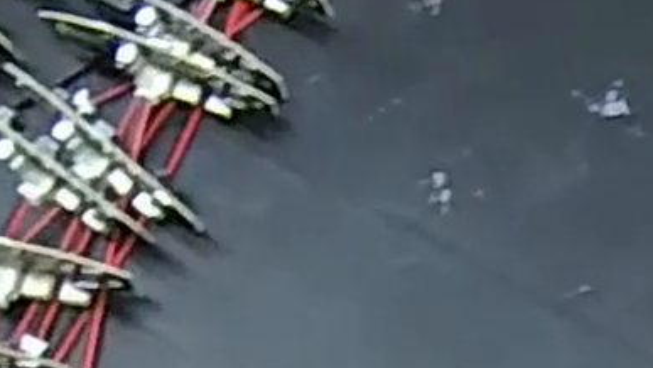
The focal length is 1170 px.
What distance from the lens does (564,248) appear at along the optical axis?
0.925ft

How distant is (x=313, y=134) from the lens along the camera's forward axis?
30.6 cm

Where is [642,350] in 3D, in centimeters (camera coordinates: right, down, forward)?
(7.3, 3.8, 26.6)

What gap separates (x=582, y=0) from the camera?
1.042 ft

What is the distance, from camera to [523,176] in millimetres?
293

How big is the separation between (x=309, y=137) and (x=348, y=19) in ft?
0.127

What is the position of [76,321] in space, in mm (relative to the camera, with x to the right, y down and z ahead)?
(-59, 33, 285)

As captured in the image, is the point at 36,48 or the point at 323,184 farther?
the point at 36,48

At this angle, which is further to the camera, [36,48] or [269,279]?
[36,48]

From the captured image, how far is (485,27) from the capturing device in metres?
0.317

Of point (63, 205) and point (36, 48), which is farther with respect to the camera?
point (36, 48)

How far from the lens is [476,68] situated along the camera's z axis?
311 millimetres

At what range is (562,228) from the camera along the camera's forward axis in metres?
0.285

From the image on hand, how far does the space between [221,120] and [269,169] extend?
0.061ft

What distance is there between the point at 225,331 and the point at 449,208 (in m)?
0.063

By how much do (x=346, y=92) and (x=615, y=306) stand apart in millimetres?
91

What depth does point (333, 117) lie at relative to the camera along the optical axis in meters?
0.308

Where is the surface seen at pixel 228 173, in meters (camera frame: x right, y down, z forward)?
(-0.025, -0.003, 0.303)

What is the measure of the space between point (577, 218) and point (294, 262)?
71 millimetres

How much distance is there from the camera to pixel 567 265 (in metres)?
0.280

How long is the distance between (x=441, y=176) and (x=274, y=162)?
0.142 feet
